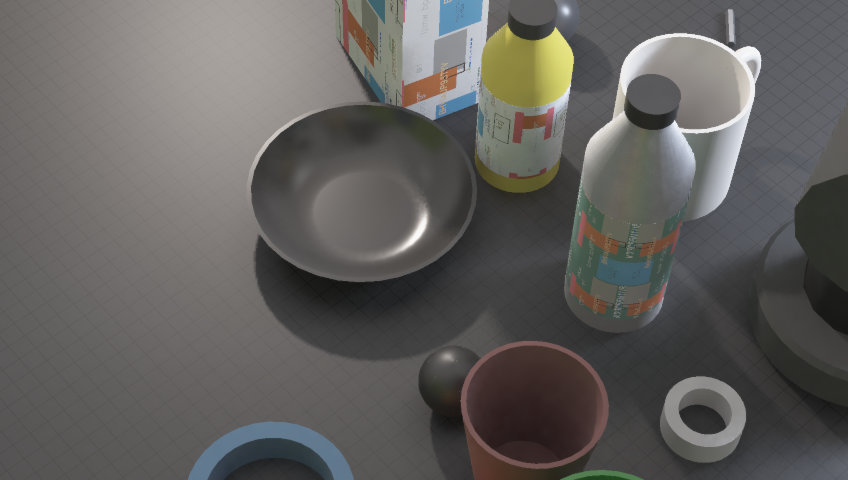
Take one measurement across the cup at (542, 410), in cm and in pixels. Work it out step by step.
True size ≈ 8.0 cm
Opposite edges: (462, 410), (608, 410)
Apparent size = 608 − 462 = 146 px
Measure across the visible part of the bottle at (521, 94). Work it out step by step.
True size ≈ 5.7 cm
Opposite edges: (479, 91), (567, 99)
Apparent size = √((567 − 479)² + (99 − 91)²) = 88 px
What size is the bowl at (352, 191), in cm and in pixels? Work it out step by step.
True size ≈ 14.9 cm
Opposite edges: (247, 191), (476, 191)
Apparent size = 476 − 247 = 229 px
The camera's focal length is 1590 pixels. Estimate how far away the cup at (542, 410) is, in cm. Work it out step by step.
Depth = focal length × true size ÷ apparent size = 1590 × 8.0 ÷ 146 = 87.1 cm
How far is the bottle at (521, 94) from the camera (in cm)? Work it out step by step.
Depth = focal length × true size ÷ apparent size = 1590 × 5.7 ÷ 88 = 103.0 cm
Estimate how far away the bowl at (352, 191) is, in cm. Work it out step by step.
Depth = focal length × true size ÷ apparent size = 1590 × 14.9 ÷ 229 = 103.5 cm
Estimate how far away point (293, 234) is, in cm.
103.8
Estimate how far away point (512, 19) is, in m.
0.970
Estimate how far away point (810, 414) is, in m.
0.973
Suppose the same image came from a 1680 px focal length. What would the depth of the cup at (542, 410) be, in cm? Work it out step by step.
Depth = focal length × true size ÷ apparent size = 1680 × 8.0 ÷ 146 = 92.1 cm
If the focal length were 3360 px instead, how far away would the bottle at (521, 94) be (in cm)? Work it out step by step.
Depth = focal length × true size ÷ apparent size = 3360 × 5.7 ÷ 88 = 217.6 cm
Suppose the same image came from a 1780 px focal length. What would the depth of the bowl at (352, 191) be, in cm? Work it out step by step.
Depth = focal length × true size ÷ apparent size = 1780 × 14.9 ÷ 229 = 115.8 cm
